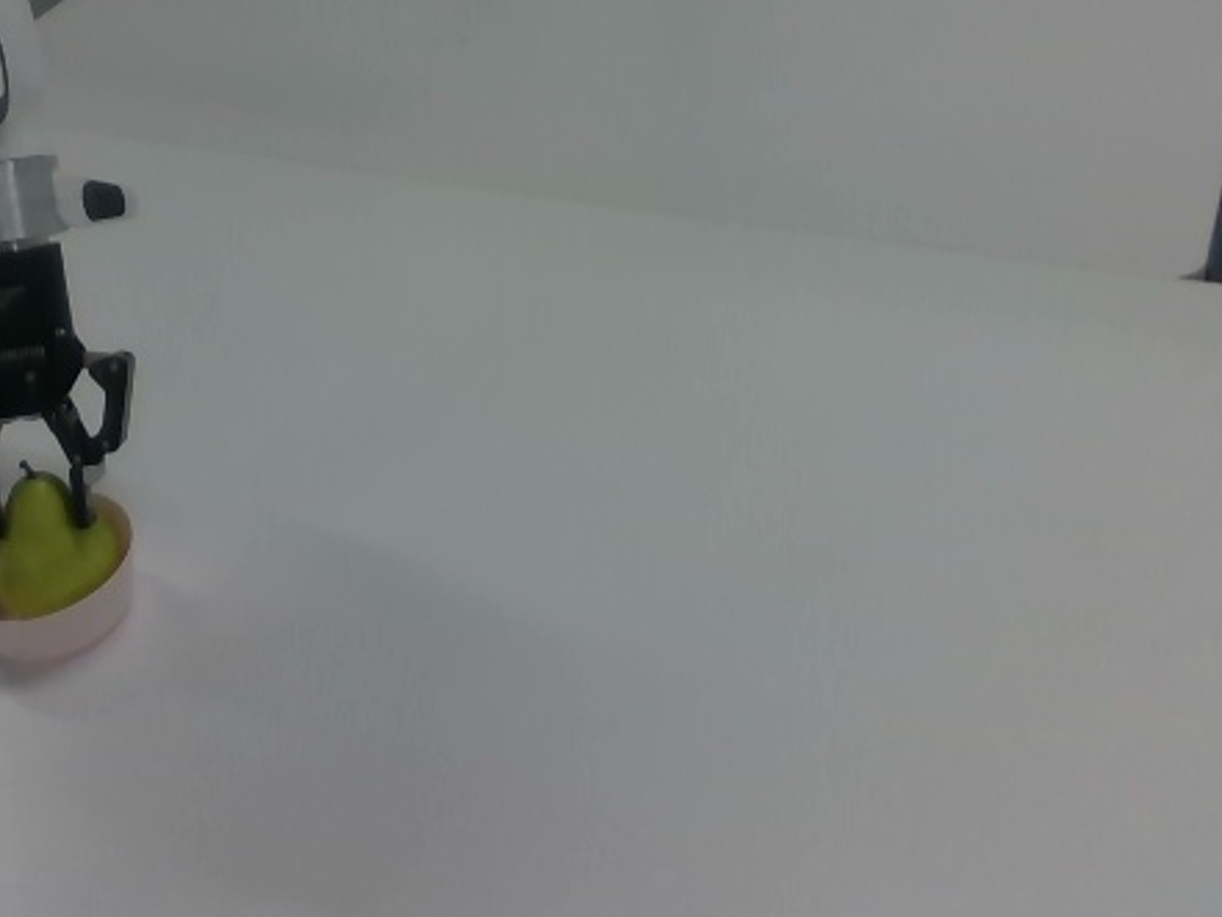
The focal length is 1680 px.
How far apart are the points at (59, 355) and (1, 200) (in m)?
0.102
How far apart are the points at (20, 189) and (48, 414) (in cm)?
13.6
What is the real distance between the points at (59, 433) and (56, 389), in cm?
2.7
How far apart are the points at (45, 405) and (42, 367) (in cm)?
2.3
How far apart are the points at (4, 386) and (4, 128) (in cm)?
15.6
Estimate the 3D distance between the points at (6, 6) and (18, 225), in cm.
12.7
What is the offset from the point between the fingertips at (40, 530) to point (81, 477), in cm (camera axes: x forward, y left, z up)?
-1.0, -2.8, 3.4
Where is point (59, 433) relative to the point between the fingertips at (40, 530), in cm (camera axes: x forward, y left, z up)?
-2.1, -1.7, 6.1
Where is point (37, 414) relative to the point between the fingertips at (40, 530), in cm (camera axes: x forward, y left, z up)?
-1.9, -0.3, 7.3
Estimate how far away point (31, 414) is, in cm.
101.1
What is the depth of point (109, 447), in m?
1.012
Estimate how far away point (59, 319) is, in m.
1.004
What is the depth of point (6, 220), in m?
0.971
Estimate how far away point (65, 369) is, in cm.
100.8
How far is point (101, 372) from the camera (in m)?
1.015
